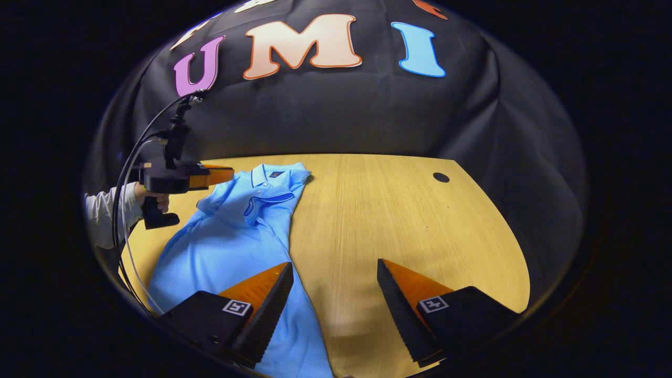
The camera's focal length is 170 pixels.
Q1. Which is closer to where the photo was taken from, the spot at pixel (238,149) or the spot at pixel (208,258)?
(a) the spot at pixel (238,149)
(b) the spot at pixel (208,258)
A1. (b)

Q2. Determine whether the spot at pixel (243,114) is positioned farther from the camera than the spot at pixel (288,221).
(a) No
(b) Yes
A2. (b)

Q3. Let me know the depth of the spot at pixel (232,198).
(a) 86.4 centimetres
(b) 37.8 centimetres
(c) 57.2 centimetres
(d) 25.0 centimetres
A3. (b)

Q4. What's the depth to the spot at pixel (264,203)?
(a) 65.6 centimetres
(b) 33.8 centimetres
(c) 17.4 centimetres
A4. (b)

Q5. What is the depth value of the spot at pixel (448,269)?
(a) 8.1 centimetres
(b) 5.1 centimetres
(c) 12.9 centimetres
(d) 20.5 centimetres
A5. (d)

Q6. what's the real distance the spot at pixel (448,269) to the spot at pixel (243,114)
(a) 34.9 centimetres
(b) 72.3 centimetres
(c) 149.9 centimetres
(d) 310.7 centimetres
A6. (b)

